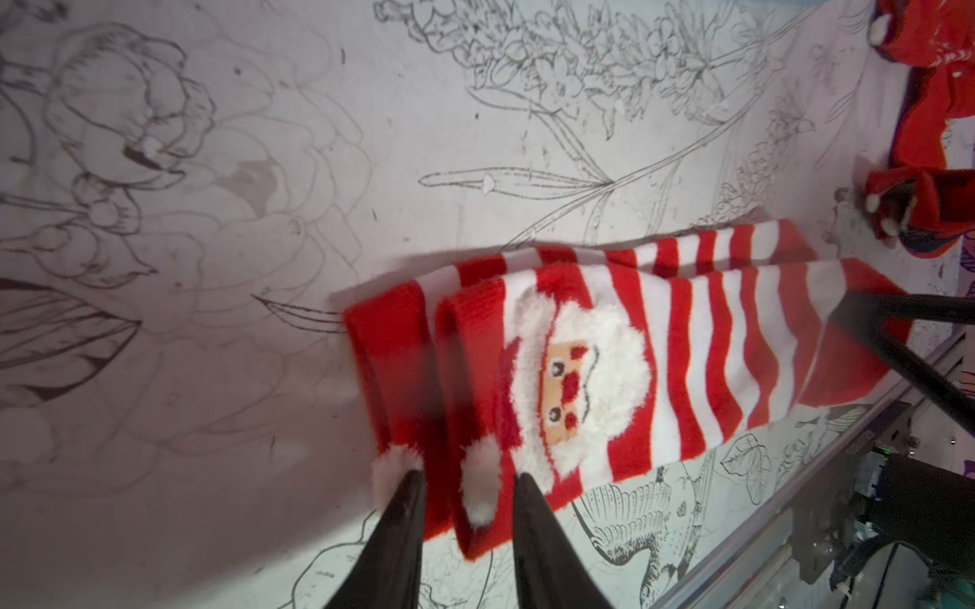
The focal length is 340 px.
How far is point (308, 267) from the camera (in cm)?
9.6
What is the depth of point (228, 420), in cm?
9.1
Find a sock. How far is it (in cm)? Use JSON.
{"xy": [597, 364], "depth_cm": 12.3}
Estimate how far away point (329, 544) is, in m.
0.107
